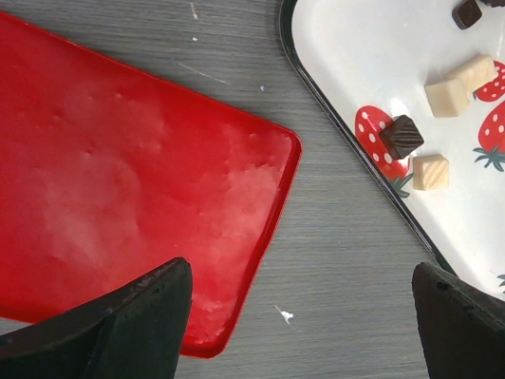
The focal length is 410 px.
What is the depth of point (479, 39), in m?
0.319
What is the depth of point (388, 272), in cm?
36.7
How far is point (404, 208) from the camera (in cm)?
33.8
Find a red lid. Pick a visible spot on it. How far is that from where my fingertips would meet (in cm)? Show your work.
Where the fingertips would meet: at (300, 267), depth ~ 14.9 cm
Red lid: at (76, 178), depth ~ 29.0 cm
Ahead = object depth - fingertip depth = 29.0 - 14.9 = 14.1 cm
Right of the fingertips ~ -16.2 cm
Down from the fingertips ~ -4.7 cm
Distance = sqrt(ahead**2 + right**2 + down**2) = sqrt(14.1**2 + (-16.2)**2 + (-4.7)**2) = 22.0 cm
